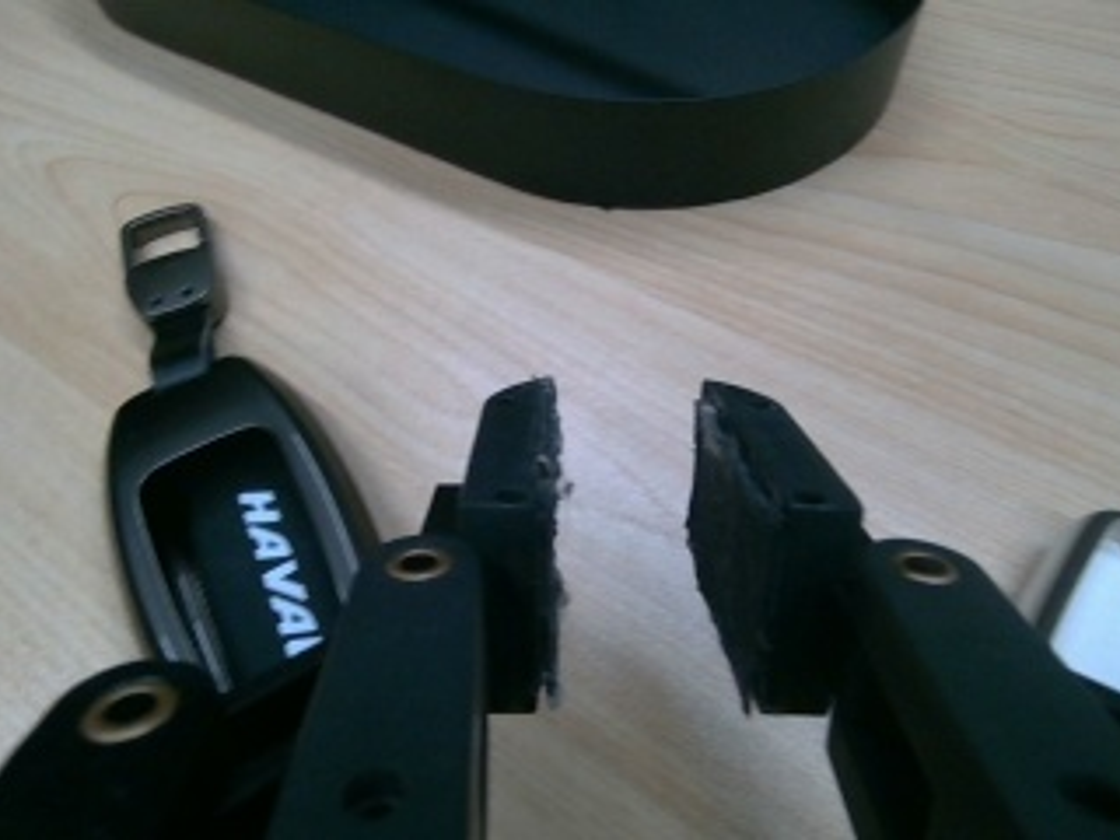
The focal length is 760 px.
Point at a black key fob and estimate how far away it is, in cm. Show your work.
Position in the image: (246, 537)
Endpoints: (109, 483), (299, 412)
Size in pixels = sqrt((299 - 109)^2 + (483 - 412)^2) = 203 px
Physical size ≈ 3.4 cm
Depth = focal length * physical size / size in pixels = 760 * 3.4 / 203 = 12.7 cm
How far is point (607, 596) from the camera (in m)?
0.134
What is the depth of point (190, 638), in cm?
12.1
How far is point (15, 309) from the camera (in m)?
0.181
